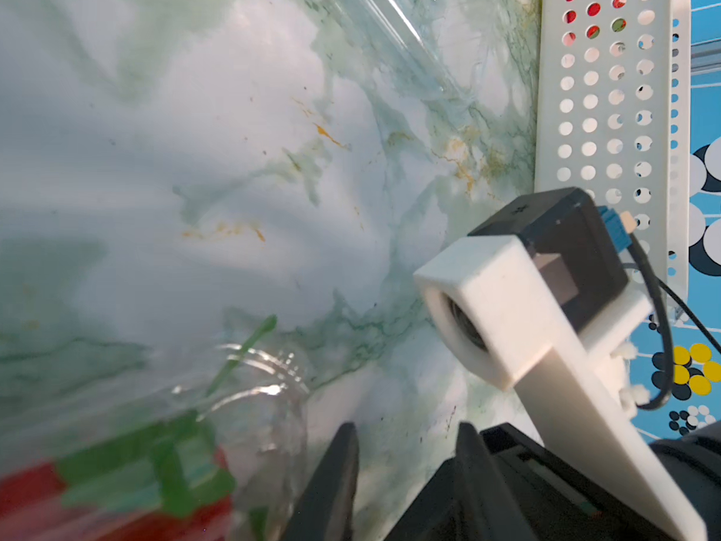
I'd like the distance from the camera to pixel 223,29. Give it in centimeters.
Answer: Depth: 10.5 cm.
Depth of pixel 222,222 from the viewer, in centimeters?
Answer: The depth is 11.1 cm.
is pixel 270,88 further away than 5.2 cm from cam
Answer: Yep.
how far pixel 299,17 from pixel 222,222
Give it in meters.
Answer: Approximately 0.066 m.
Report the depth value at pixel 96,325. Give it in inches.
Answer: Its depth is about 3.7 in.
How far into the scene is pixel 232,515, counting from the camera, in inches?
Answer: Roughly 4.9 in.
